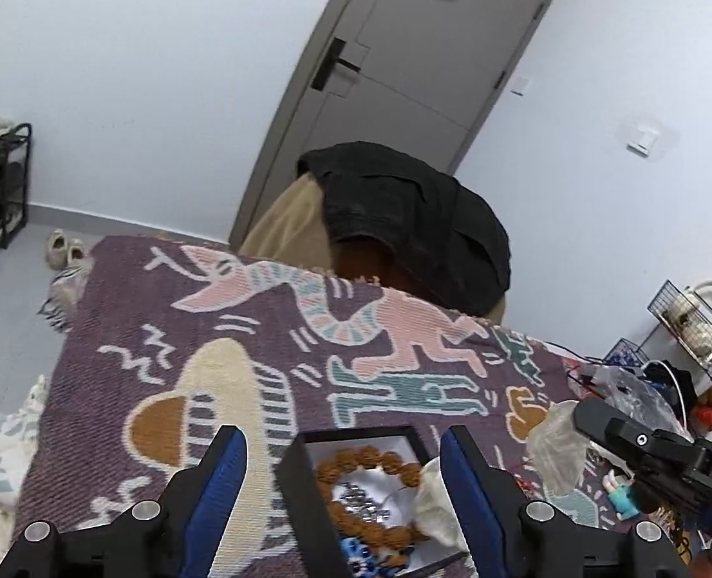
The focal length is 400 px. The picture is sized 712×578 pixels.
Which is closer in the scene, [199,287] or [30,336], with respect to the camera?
[199,287]

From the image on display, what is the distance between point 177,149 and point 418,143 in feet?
3.439

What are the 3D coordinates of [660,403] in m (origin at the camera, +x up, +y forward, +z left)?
(-0.176, 0.501, -0.516)

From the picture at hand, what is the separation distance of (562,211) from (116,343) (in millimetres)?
1368

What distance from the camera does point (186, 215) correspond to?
64.31 inches

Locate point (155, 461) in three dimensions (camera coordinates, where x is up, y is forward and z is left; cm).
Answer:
(-11.8, 23.3, 14.1)

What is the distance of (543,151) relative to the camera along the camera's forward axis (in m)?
1.358

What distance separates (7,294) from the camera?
1.027 metres

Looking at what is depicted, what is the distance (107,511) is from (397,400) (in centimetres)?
30.5

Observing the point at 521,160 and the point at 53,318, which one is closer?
the point at 53,318

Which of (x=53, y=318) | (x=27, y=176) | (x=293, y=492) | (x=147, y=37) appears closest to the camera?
(x=293, y=492)

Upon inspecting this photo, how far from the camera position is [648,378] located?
695 mm

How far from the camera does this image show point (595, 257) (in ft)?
3.581

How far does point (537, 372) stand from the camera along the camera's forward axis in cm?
62.2

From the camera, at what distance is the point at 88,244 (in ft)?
4.682

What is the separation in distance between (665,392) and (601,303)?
566 mm

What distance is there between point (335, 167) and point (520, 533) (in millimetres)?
668

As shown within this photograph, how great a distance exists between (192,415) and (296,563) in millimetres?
139

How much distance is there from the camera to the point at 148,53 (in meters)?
1.164

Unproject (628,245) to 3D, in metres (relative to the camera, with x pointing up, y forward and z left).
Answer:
(0.152, 0.986, -0.820)

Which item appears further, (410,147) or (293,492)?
(410,147)

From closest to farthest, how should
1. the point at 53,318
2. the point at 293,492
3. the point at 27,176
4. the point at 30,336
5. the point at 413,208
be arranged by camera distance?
the point at 293,492 → the point at 53,318 → the point at 413,208 → the point at 30,336 → the point at 27,176

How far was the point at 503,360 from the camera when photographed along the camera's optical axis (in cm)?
59.2
